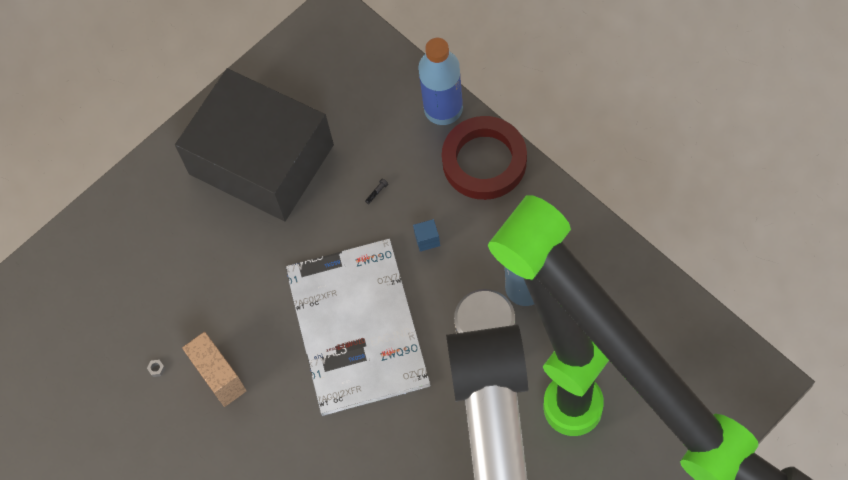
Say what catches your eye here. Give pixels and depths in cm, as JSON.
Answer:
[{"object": "book", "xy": [356, 327], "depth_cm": 181.5}, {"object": "block", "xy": [426, 235], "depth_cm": 183.6}]

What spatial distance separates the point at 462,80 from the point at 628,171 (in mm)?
406

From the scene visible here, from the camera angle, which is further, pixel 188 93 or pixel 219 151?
pixel 188 93

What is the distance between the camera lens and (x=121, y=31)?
3089mm

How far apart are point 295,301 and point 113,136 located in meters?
1.287

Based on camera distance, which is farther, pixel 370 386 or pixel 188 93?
pixel 188 93

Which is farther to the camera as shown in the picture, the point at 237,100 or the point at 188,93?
the point at 188,93

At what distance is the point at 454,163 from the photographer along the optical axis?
1887 mm

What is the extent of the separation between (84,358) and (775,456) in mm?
1377

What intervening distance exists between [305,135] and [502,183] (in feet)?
0.881

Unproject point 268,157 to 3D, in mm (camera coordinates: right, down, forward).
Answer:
(-203, -108, 1833)

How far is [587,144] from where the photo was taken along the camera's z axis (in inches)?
114.45

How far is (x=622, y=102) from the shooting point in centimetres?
294.1

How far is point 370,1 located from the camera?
3.079m

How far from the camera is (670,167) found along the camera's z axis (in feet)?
9.430

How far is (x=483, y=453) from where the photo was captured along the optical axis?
3.504 ft

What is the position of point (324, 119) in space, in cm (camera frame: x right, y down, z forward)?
(-13.2, -15.9, 185.9)

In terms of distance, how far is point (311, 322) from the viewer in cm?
182.2
